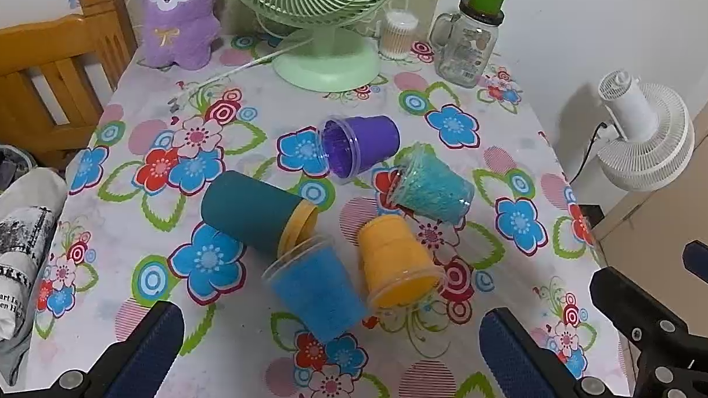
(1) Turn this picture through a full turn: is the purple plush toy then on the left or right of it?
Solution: Left.
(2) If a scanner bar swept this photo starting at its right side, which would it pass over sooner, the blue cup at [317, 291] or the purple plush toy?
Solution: The blue cup.
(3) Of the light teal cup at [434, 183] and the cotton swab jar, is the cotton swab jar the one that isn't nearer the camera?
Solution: Yes.
